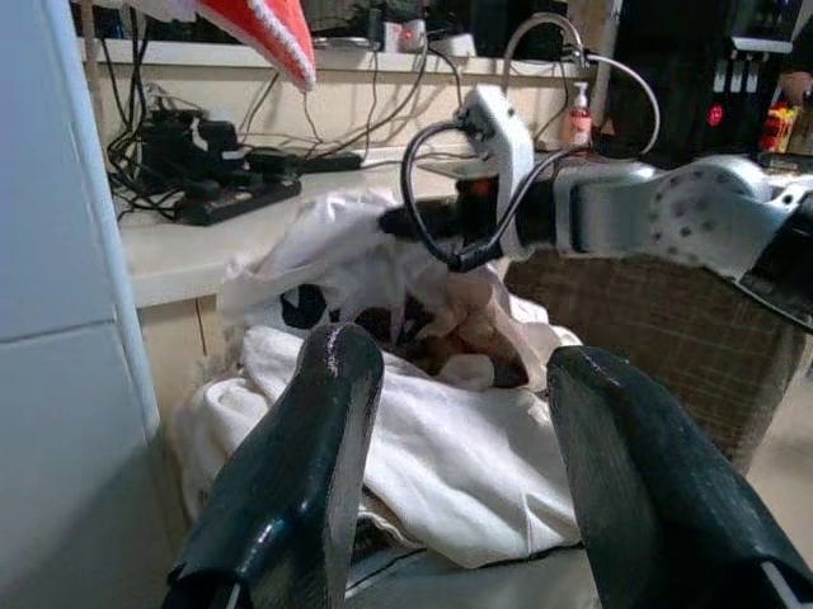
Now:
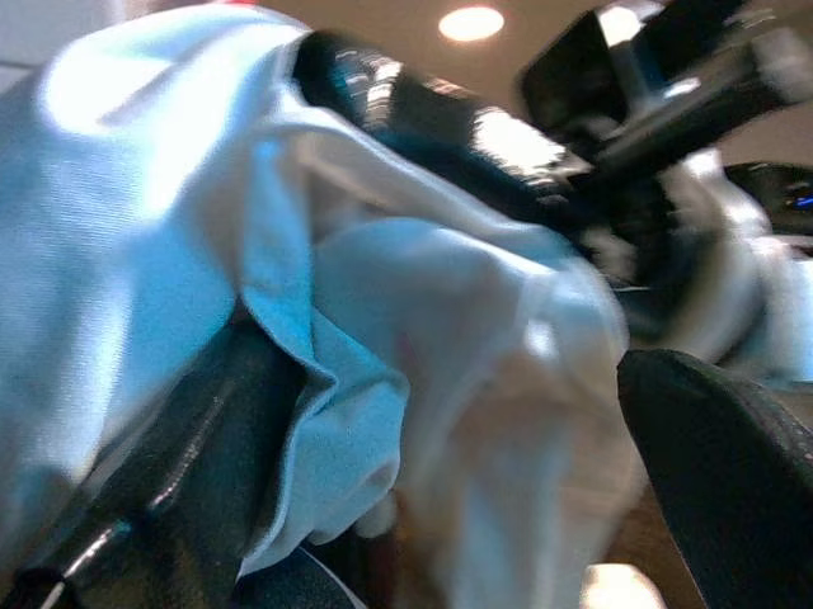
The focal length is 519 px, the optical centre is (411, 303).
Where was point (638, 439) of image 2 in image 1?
on the gripper
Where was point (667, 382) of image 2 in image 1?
on the gripper
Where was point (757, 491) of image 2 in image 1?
on the gripper
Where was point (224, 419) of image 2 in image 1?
on the gripper
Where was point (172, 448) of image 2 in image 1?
on the gripper
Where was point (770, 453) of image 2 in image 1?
on the gripper
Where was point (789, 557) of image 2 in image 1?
on the gripper
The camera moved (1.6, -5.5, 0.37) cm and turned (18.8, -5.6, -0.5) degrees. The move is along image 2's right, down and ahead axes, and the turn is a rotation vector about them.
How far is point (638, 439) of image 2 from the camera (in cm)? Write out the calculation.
Same point in image 1: it moves with the camera, so can't triangulate
Depth by eye ≈ 9.3 cm
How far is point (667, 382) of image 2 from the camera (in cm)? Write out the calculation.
Same point in image 1: it moves with the camera, so can't triangulate
Depth by eye ≈ 8.6 cm
